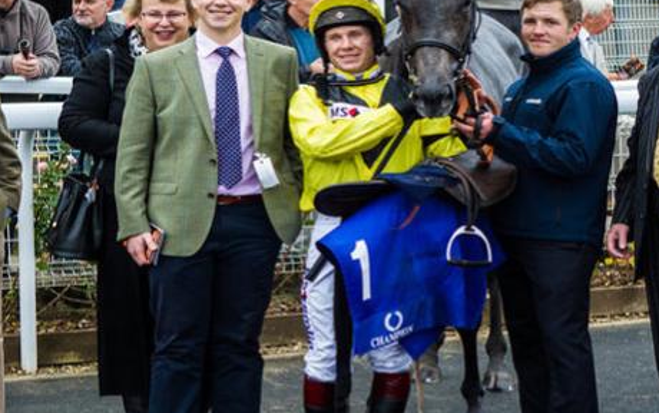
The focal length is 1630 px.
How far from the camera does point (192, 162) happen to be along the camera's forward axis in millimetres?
6364

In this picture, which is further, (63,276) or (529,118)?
(63,276)

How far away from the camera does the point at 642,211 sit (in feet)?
21.1

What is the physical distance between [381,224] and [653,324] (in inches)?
49.7

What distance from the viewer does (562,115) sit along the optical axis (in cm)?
634

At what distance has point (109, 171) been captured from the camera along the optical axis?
6800 millimetres

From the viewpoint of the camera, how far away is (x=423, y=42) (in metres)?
6.59

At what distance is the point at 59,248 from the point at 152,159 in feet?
2.07

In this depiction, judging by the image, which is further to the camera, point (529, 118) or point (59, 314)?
point (59, 314)

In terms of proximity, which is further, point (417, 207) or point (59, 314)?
point (59, 314)

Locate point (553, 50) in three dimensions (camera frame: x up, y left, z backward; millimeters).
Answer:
(615, -887, -6431)

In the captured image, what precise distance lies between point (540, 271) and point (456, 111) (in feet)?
2.36

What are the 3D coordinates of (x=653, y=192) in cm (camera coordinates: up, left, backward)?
(5, -129, -645)

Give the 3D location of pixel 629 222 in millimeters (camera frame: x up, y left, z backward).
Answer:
(-67, -1228, -6635)

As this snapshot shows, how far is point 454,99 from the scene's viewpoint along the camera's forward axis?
630 cm

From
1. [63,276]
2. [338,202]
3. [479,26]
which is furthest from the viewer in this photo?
[63,276]

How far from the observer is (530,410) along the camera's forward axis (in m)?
6.71

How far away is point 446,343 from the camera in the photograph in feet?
30.3

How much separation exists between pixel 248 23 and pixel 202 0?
13.5 feet

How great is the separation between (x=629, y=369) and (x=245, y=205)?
117 inches

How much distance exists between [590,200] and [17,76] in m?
3.69

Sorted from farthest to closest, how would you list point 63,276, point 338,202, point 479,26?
1. point 63,276
2. point 479,26
3. point 338,202

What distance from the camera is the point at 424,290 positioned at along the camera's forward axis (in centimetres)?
628
